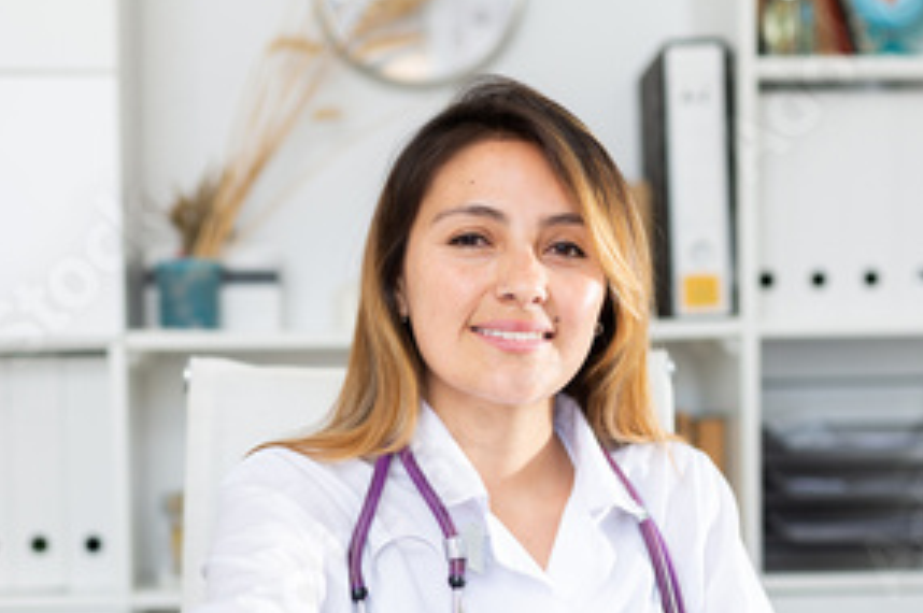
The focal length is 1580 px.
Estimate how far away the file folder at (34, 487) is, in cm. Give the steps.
Edge pixels: (37, 359), (37, 588)
Physical size ≈ 37.7 cm
Size in pixels = 588 - 359 = 229 px
Distance from the camera = focal length × physical size / size in pixels = 1580 × 37.7 / 229 = 260.1 cm
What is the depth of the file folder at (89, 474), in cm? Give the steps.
Edge pixels: (86, 359), (98, 590)
Physical size ≈ 38.2 cm
Size in pixels = √((98 - 86)² + (590 - 359)²) = 231 px
Distance from the camera = focal length × physical size / size in pixels = 1580 × 38.2 / 231 = 261.3 cm
